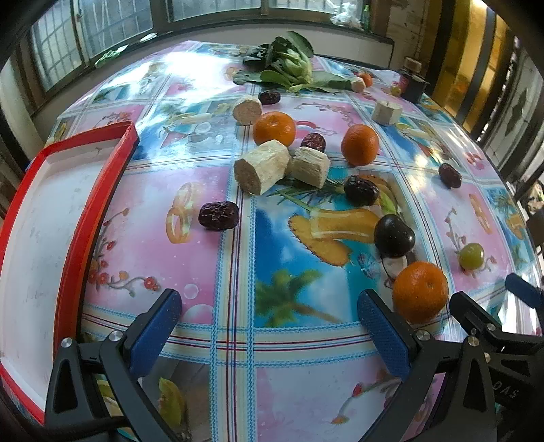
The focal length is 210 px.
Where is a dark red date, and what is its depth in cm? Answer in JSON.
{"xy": [221, 215], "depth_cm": 12.0}
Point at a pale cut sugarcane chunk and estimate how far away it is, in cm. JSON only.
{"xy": [259, 168], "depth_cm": 12.5}
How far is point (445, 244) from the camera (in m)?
0.122
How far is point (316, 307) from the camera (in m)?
0.105
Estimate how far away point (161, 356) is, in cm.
8.7
